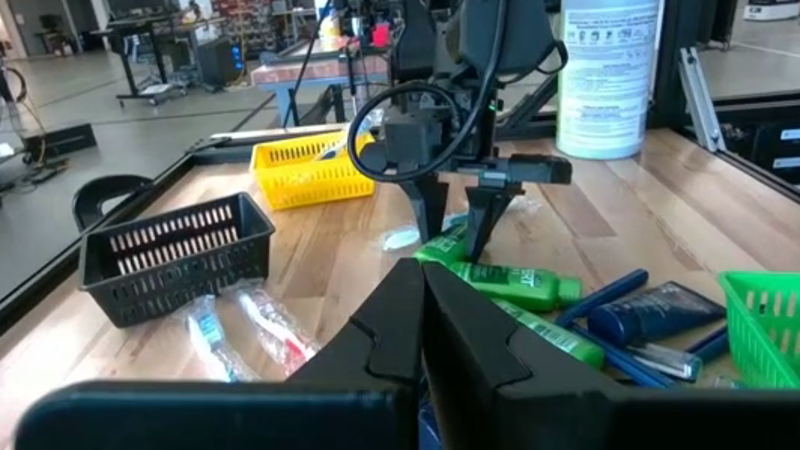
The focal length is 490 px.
Hey, if I nudge the gripper 12 cm forward, are the fingertips going to end up past the green bottle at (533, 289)? Write 1 for yes and 0 for no.
0
If I jog the gripper right, will it be heading toward the green bottle? Write 1 for yes and 0 for no.
1
Does the black tray at (218, 249) have to be shifted right or left in the frame to come in line with the gripper?
right
